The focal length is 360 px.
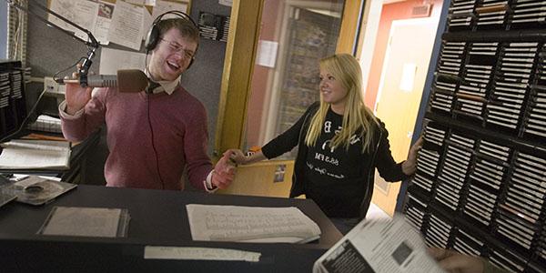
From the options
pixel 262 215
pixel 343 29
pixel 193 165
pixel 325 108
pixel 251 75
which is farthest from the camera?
pixel 343 29

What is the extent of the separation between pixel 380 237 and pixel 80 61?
6.20 feet

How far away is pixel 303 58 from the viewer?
232 cm

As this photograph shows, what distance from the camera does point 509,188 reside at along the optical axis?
0.78 metres

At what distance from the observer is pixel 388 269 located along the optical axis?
41cm

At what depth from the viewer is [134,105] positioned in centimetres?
130

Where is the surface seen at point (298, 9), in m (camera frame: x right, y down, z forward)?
(0.15, -0.77, 2.20)

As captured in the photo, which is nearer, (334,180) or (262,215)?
(262,215)

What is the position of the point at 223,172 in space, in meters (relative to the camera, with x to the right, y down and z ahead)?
(-0.14, 0.10, 1.06)

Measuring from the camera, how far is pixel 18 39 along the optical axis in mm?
1874

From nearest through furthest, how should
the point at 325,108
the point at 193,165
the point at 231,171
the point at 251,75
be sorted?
the point at 231,171, the point at 193,165, the point at 325,108, the point at 251,75

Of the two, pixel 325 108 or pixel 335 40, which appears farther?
pixel 335 40

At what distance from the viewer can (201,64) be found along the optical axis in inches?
86.0

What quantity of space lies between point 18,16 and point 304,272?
2.01m

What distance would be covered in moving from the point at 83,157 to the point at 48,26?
0.77 meters

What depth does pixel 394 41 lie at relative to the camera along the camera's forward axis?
3988mm

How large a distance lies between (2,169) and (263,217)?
1.04m

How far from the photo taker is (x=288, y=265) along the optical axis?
58 centimetres

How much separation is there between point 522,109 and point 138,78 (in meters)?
0.93

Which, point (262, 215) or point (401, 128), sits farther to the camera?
point (401, 128)

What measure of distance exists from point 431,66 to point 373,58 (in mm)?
3486

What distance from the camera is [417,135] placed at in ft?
4.03

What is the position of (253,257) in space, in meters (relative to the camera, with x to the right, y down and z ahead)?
(-0.03, 0.18, 0.55)
